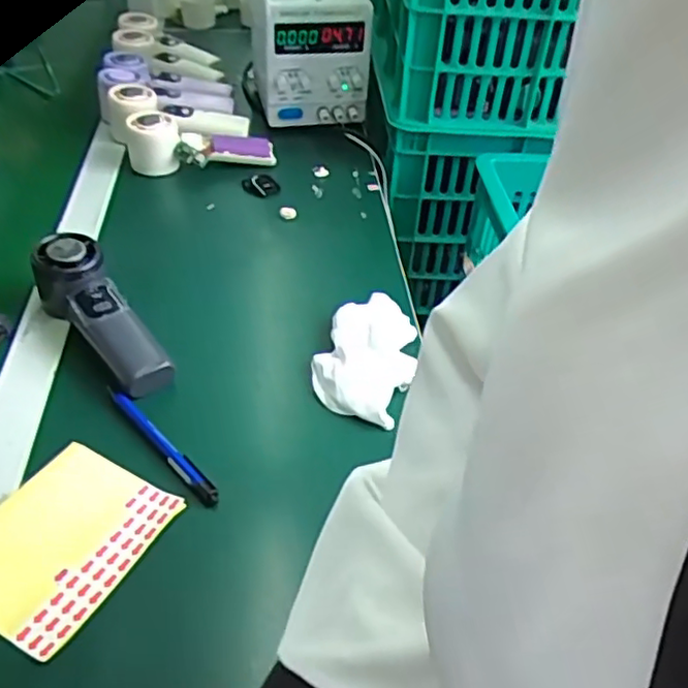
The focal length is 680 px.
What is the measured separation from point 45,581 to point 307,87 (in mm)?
645

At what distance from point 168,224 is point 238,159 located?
13.8 cm

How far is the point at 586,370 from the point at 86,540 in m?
0.379

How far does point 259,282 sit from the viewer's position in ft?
2.167

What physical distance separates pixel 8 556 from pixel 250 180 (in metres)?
0.477

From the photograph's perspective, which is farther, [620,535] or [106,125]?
[106,125]

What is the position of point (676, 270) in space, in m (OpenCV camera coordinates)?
(0.064, -0.014, 0.130)

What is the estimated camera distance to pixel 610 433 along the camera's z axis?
125 millimetres

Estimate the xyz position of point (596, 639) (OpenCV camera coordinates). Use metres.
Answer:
(0.043, 0.050, 0.114)

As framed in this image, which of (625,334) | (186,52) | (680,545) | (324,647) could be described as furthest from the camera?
(186,52)

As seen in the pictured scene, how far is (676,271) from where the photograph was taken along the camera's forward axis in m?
0.130

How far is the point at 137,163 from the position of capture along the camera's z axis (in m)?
0.782

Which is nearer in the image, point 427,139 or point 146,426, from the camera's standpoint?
point 146,426

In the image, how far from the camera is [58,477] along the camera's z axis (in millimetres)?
457

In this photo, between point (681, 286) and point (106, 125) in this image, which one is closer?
point (681, 286)

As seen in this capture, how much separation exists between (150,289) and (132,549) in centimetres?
27.3

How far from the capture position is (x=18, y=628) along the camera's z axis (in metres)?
0.381

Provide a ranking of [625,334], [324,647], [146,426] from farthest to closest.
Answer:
[146,426], [324,647], [625,334]

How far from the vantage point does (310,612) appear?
0.263 meters

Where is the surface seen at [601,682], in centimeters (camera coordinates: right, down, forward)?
(4.3, 5.6, 11.2)

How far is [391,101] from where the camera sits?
76.8cm

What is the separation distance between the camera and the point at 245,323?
2.093 ft

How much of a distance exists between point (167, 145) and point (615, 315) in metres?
0.719
